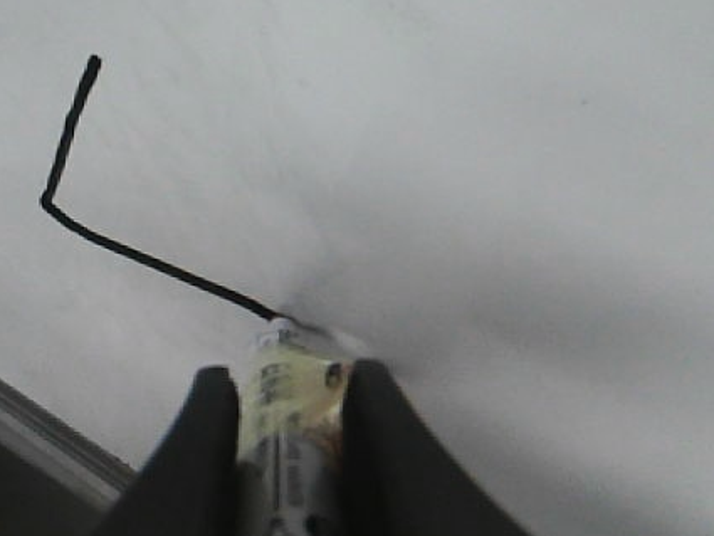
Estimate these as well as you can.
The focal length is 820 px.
distance camera the spot at (78, 311)
Answer: 23.8 cm
i need the depth for the spot at (429, 158)
Answer: 17.5 cm
I need to know: is the spot at (400, 412) nearer the camera than the spot at (34, 42) is? Reply YES or NO.
Answer: YES
Looking at this photo, what's the depth of the spot at (609, 298)?
Answer: 16.9 cm
For this image, determine the depth of the spot at (521, 224).
Answer: 17.2 cm
